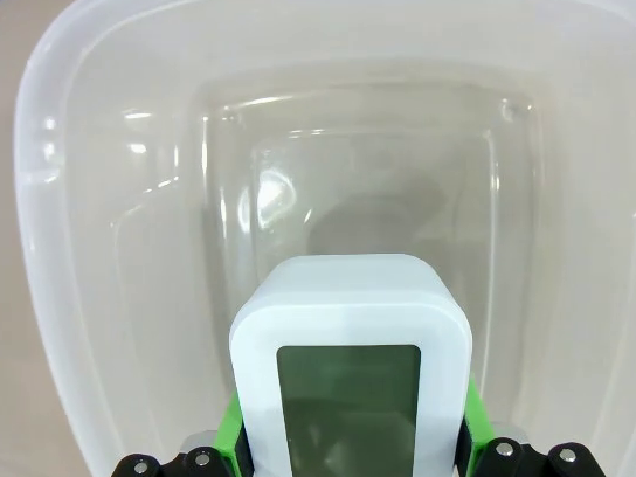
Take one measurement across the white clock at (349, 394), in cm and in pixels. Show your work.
Actual size ~ 6.1 cm
Opposite edges: (240, 397), (465, 392)
Size in pixels = sqrt((465 - 240)**2 + (397 - 392)**2) = 225 px
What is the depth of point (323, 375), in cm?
10.7
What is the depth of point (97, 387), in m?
0.128
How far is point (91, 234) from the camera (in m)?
0.126
